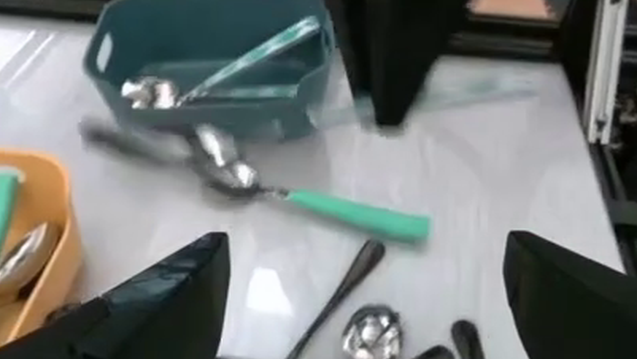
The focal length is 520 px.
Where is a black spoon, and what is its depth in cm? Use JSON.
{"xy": [463, 328], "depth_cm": 33.6}
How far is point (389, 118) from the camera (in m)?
0.211
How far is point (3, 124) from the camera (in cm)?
47.9
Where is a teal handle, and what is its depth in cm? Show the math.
Position in the image: (402, 227)
Edges: (288, 200), (428, 231)
Size in pixels = √((428 − 288)² + (231 − 200)²) = 143 px
Physical size ≈ 11.1 cm
Depth = focal length × physical size ÷ size in pixels = 520 × 11.1 ÷ 143 = 40.4 cm
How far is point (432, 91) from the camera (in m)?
0.519
